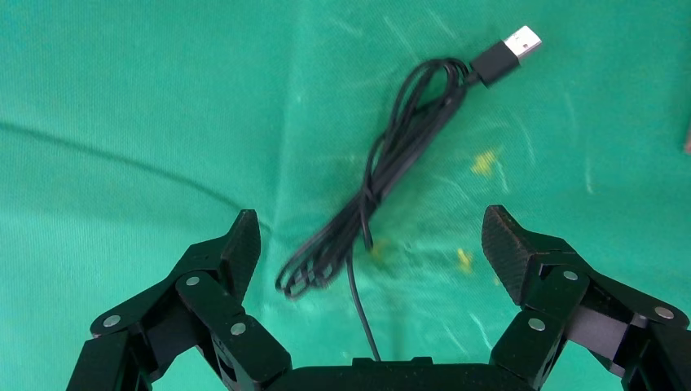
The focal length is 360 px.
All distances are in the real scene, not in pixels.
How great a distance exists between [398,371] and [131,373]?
5.9 cm

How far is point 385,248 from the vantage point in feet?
0.682

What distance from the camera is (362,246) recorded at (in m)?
0.205

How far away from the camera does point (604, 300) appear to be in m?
0.097

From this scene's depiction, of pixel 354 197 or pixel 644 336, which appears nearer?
pixel 644 336

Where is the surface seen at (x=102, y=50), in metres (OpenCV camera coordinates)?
(-0.114, -0.069, 0.164)

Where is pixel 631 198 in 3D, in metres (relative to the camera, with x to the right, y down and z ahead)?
(0.184, -0.001, 0.229)

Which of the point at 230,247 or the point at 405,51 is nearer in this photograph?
the point at 230,247

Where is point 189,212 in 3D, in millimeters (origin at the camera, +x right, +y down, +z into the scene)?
(-83, 7, 186)

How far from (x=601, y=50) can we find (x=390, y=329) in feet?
0.678

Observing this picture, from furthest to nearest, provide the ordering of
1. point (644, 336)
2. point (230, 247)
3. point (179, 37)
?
point (179, 37)
point (230, 247)
point (644, 336)

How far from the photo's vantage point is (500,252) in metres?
0.134

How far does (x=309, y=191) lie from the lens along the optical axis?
0.193 m

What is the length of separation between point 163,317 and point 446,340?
18.6cm

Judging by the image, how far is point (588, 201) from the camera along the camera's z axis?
0.224 metres

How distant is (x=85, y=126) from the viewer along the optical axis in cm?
16.9

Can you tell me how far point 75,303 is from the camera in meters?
0.186

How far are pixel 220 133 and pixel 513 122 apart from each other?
16.3 cm

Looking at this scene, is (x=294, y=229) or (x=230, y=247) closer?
(x=230, y=247)

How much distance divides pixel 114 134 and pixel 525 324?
0.189 meters

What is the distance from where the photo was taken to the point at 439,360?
231 mm

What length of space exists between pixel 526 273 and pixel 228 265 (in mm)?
95

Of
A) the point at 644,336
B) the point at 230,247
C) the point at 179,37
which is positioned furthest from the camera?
the point at 179,37
